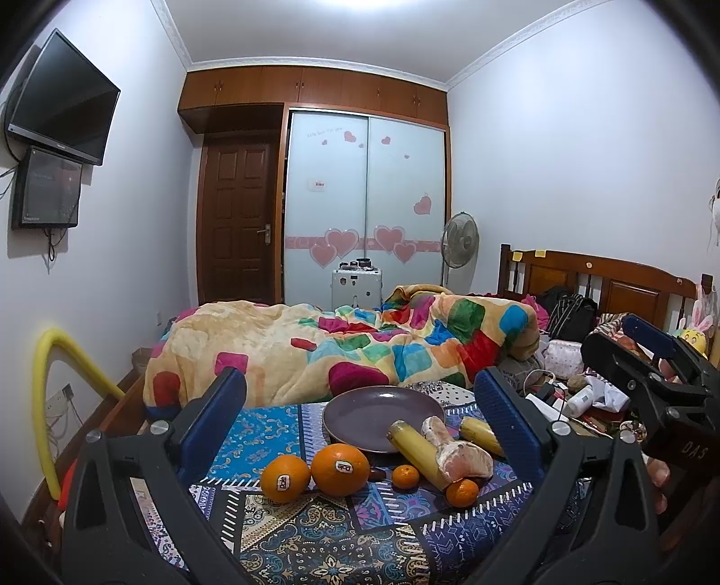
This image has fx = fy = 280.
i need the depth for the spot at (495, 121) Looks like 1.67 m.
Tell me the distance from the viewpoint to the spot at (257, 339). Maybe 0.81 m.
Using depth, how far is the spot at (218, 101) from the spot at (322, 299)? I'd say 2.01 m.
Between the spot at (495, 121) and the spot at (445, 407), how far is it? It comes to 2.14 m.
i need the depth for the spot at (318, 292) Roughly 2.29 m.
The spot at (196, 288) closer than 3.8 m to the lens? yep
Relative to the camera, is the spot at (445, 407) nearer than the spot at (218, 101)? yep
does the camera sit more than 1 m from the spot at (322, 299) yep
